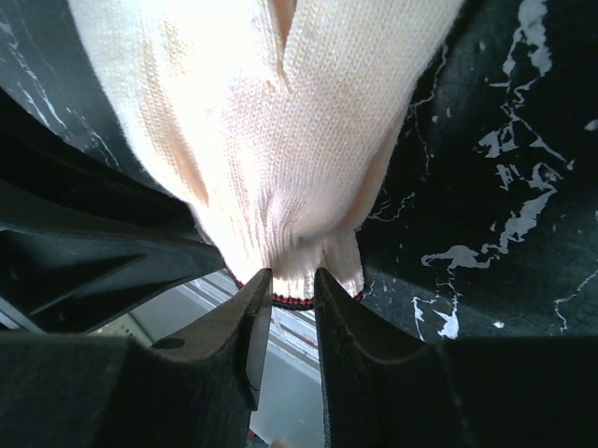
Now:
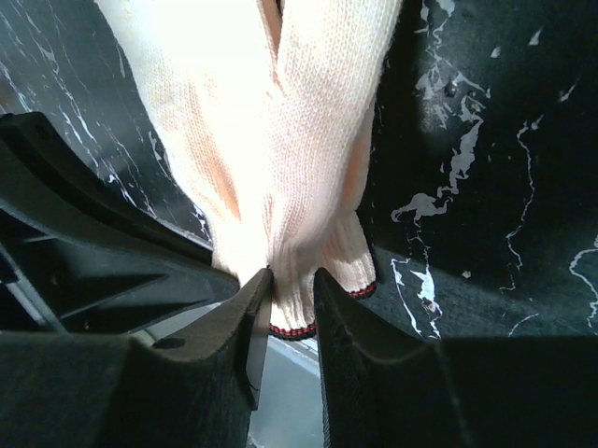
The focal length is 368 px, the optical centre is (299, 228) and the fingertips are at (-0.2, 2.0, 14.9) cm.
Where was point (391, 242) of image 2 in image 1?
[416, 281]
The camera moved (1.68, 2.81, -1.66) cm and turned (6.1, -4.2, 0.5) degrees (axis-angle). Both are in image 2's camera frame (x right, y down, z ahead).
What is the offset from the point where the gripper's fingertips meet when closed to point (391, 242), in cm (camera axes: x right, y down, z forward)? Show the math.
Match in image 1: (416, 281)
Lens distortion: small
With the camera's turn undone = (416, 281) rotated by (-6.1, 4.2, -0.5) degrees = (450, 323)
Shift in y = 323 - 242 = 81 px
Pixels from centre = 323 - 228 = 95 px
Depth = (focal length · move down - pixels from centre · move ahead) / shift = (368 · 2.81 - 95 · (-1.66)) / 81 = (1034.08 - (-157.7)) / 81 = 1191.78 / 81 = 14.7 cm
Right of the camera = (x - centre x) · depth / focal length = (391 - 299) · 14.7 / 368 = 3.7 cm
Down from the camera = (y - centre y) · depth / focal length = (242 - 228) · 14.7 / 368 = 0.6 cm
From the fingertips = (right, down, depth) - fingertips = (3.7, 0.6, 14.7) - (-0.2, 2.0, 14.9) = (3.9, -1.4, -0.2) cm
Is that point where the fingertips would close? maybe
